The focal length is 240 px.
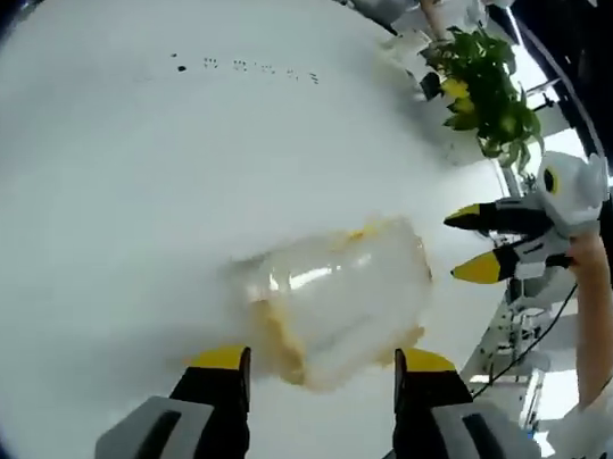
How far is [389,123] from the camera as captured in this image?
16.65 inches

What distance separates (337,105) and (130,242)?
13.47 inches

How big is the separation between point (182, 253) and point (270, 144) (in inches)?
6.02

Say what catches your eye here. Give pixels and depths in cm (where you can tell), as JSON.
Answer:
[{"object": "white table", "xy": [134, 163], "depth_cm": 17.8}, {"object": "green potted plant", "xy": [485, 91], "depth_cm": 33.4}, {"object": "clear plastic food container", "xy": [338, 291]}]

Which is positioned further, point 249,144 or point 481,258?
point 249,144

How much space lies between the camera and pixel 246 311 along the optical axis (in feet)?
0.659

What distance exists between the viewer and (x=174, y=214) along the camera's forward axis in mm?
190

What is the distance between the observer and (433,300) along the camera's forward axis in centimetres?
35.3

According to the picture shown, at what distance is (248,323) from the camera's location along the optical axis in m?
0.199

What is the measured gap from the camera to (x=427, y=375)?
0.241 ft

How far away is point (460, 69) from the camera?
1.128 feet

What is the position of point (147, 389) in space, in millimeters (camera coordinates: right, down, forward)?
(-135, 128, 132)

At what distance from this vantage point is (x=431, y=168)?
0.470 meters

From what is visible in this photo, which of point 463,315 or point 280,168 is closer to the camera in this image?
point 280,168

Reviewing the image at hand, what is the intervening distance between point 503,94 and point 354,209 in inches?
16.93

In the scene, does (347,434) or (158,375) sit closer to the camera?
(158,375)

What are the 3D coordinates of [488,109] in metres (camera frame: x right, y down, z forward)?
(0.374, -0.260, 0.349)

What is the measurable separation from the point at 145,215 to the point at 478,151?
0.654 meters
